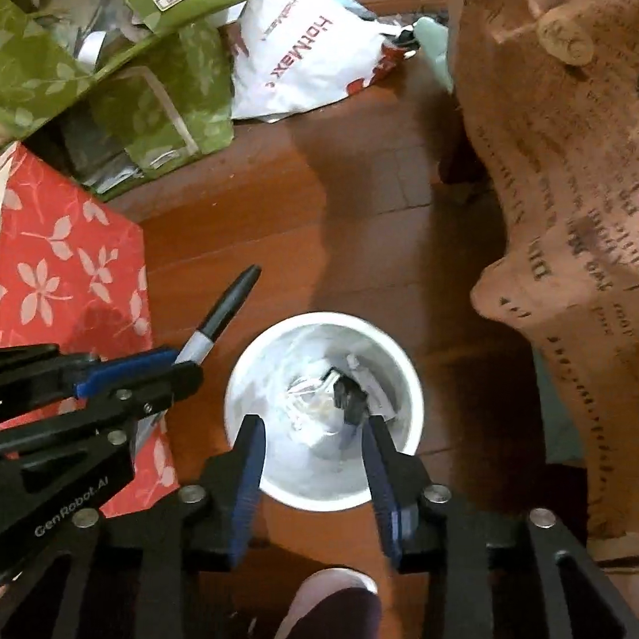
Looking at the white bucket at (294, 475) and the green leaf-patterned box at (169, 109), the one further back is the green leaf-patterned box.
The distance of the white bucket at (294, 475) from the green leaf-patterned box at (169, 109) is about 584 mm.
